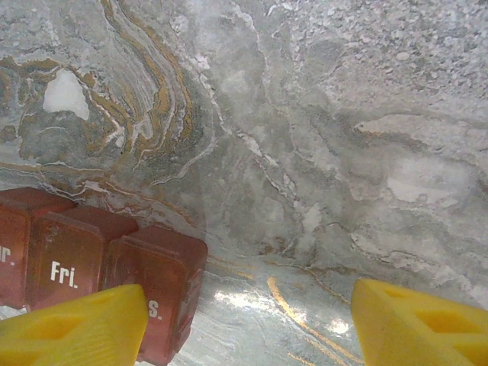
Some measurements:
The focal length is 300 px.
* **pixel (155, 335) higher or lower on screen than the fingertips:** lower
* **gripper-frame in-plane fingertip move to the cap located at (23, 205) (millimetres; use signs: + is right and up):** -78, 21
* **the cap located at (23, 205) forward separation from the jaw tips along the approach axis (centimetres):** 2
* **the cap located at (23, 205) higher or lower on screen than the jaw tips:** higher
